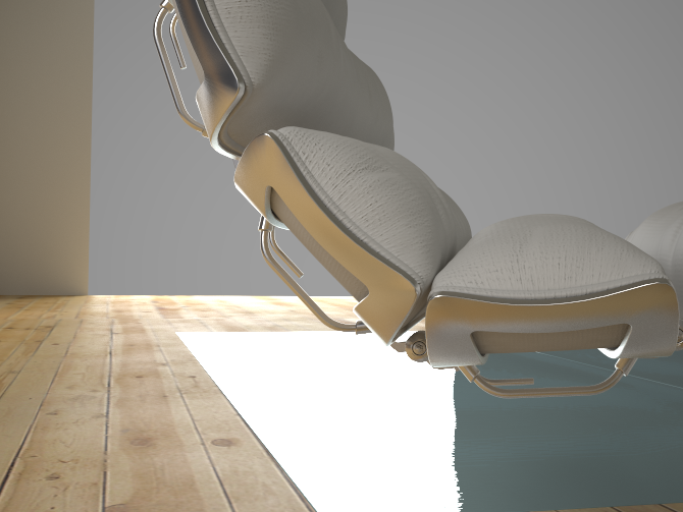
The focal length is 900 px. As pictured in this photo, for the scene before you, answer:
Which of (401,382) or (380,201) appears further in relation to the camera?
(401,382)

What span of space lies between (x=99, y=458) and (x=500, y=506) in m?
0.61

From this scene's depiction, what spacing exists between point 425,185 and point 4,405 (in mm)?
1482

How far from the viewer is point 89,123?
5.84 meters

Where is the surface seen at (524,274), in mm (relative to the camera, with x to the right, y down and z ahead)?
(94, 9, 464)

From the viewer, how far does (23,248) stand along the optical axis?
18.9ft

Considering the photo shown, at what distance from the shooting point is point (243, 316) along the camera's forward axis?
431 cm

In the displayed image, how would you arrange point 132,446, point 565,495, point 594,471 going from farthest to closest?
point 132,446
point 594,471
point 565,495

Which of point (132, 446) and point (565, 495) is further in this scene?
point (132, 446)

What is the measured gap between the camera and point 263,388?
209cm

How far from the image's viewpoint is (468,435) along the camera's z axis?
1.60m

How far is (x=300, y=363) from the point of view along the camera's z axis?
100 inches

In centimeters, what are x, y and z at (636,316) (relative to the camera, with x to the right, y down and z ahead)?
(15, 3, 45)

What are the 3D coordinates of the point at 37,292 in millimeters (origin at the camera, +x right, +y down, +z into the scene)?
(-1950, 235, 5777)

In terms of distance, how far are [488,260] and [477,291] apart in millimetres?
21

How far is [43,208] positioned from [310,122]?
5.50 meters

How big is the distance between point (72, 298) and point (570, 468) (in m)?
4.54

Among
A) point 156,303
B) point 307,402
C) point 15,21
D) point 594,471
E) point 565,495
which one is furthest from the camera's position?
point 15,21

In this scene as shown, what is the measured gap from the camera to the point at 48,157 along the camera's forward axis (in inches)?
228

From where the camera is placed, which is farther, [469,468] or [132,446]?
[132,446]

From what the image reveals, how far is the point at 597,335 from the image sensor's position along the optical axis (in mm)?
479

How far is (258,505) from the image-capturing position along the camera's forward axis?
114 cm

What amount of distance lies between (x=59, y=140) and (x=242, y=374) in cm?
395
